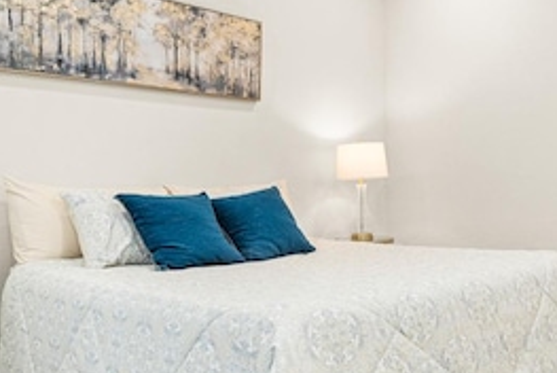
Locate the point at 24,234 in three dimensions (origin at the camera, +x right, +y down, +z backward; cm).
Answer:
(-100, 20, -285)

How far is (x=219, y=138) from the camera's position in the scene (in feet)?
12.3

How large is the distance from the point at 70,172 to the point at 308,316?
2059 millimetres

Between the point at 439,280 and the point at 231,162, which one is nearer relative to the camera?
the point at 439,280

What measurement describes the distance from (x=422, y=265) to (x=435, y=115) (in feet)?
7.54

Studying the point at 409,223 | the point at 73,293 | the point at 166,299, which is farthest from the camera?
the point at 409,223

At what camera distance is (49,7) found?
3186mm

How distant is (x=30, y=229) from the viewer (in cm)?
285

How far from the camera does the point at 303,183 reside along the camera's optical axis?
414cm

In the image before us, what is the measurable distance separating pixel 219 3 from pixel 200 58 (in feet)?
1.24

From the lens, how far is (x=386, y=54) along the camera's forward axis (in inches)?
182

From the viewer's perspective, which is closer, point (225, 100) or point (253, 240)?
point (253, 240)

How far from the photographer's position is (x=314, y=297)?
1.65 m

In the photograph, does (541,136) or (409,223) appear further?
(409,223)

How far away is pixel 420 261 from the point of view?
229cm

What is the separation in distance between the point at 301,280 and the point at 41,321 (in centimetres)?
98

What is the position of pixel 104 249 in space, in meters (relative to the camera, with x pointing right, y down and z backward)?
(-0.65, 0.25, -2.65)

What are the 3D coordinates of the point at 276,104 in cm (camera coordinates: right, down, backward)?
(1, -50, -402)

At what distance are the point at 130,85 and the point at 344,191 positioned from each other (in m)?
1.62

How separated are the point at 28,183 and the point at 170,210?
706 millimetres

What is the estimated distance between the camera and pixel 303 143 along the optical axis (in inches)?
163

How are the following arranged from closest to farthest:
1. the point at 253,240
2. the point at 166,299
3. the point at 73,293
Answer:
the point at 166,299 < the point at 73,293 < the point at 253,240

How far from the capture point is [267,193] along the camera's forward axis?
125 inches
